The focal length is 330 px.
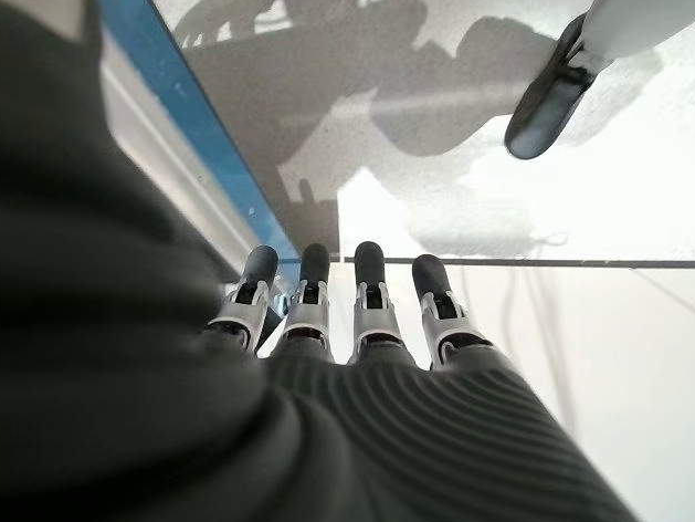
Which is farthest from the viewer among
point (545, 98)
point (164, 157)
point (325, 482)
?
point (545, 98)

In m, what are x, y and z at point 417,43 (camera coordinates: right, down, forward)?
(0.092, -0.290, 0.450)

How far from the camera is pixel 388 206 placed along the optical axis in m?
0.546

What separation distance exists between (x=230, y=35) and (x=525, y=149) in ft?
1.502

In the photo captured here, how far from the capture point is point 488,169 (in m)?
0.500

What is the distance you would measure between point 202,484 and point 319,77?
54.0cm

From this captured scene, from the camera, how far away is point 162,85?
0.635 feet

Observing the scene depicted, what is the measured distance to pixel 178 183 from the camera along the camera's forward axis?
0.749 ft

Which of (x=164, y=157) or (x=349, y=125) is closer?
(x=164, y=157)

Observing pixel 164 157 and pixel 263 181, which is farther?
pixel 263 181

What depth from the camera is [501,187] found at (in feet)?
1.660

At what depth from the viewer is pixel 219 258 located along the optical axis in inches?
11.29

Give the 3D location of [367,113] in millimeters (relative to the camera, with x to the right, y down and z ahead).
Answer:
(29, -223, 500)

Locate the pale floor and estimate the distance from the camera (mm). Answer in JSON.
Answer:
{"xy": [490, 196], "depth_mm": 512}

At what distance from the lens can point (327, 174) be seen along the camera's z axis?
21.68 inches

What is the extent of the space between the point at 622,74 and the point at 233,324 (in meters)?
0.562

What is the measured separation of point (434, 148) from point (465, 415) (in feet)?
1.621

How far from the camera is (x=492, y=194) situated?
0.511 metres
